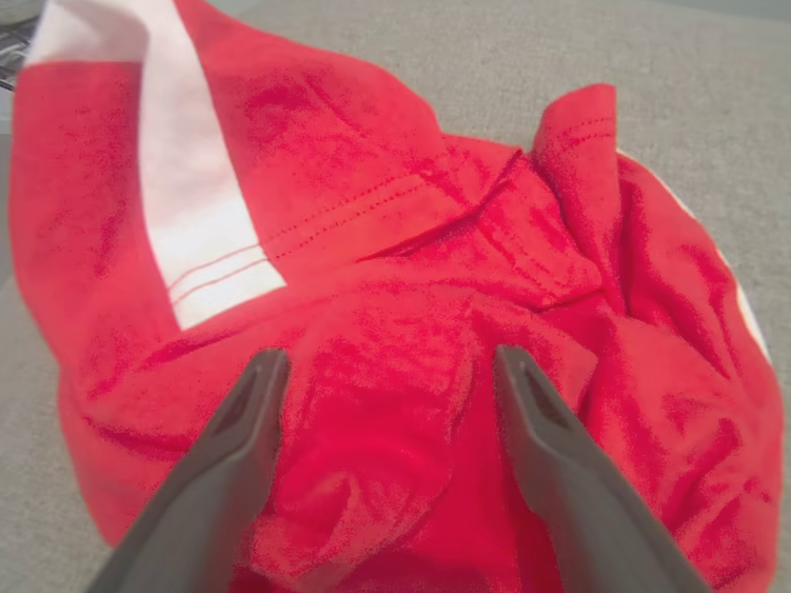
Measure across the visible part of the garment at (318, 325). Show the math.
Actual size ≈ 17.5 cm
Endpoints: (37, 325), (750, 325)
Apparent size = 750 - 37 = 713 px
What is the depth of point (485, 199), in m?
0.156
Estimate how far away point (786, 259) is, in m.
0.161
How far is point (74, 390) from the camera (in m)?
0.117
